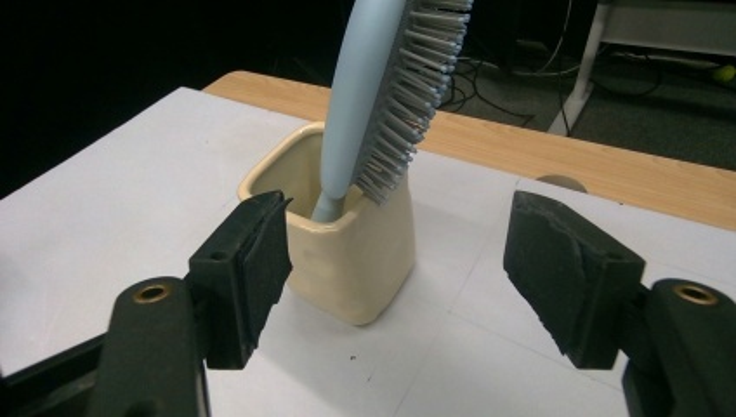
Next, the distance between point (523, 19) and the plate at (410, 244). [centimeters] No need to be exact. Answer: No plate visible.
Give me the depth of the cup. [centimeters] No need to be exact. Answer: 20
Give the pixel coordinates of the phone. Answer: Not in frame.
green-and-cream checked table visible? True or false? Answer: False.
